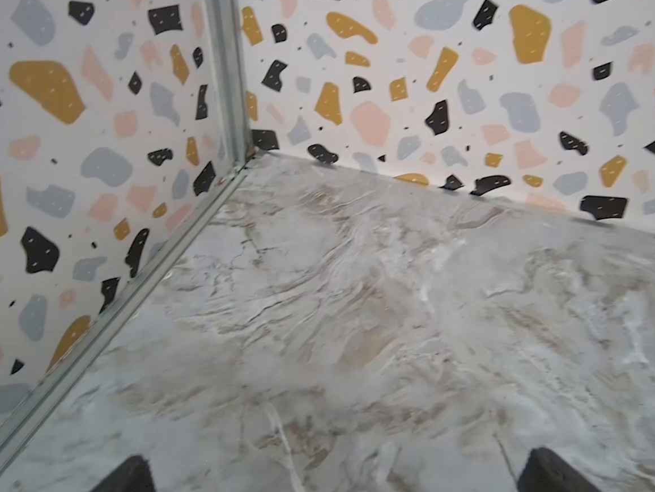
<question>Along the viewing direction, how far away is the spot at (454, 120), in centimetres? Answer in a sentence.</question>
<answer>The depth of the spot at (454, 120) is 50.7 centimetres.</answer>
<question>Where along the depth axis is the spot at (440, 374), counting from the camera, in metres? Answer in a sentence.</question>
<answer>Measured from the camera, the spot at (440, 374) is 0.323 metres away.</answer>
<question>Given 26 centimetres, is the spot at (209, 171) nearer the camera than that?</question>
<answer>no</answer>
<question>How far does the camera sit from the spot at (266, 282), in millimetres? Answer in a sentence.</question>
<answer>In this image, the depth of the spot at (266, 282) is roughly 391 millimetres.</answer>
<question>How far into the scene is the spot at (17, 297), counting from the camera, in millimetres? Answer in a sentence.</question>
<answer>From where the picture was taken, the spot at (17, 297) is about 326 millimetres away.</answer>
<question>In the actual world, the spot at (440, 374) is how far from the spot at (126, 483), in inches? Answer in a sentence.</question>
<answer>Measured in 3D, the distance from the spot at (440, 374) to the spot at (126, 483) is 11.2 inches.</answer>
